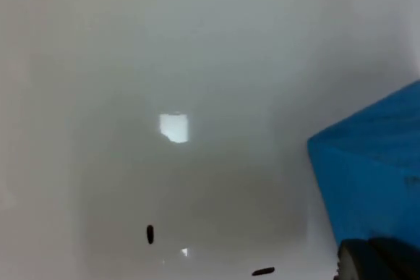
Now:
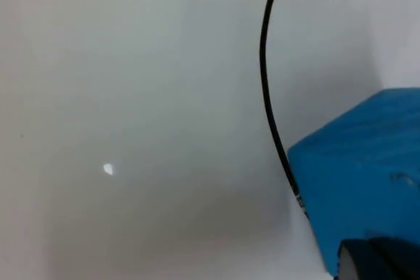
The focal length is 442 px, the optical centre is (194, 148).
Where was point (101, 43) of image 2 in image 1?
out of view
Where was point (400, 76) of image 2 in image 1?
out of view
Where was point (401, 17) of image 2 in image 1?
out of view
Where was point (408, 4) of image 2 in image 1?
out of view
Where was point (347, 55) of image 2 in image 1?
out of view
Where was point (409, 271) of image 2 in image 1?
on the gripper
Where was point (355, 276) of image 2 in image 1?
on the gripper
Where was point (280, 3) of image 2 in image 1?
out of view
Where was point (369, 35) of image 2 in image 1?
out of view
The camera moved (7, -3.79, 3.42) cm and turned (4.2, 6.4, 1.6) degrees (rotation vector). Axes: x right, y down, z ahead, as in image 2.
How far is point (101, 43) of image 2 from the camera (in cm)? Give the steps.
In image 1: out of view, so can't triangulate
Estimated depth ≈ 13.0 cm
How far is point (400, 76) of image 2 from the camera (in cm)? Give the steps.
In image 1: out of view, so can't triangulate
Estimated depth ≈ 18.1 cm
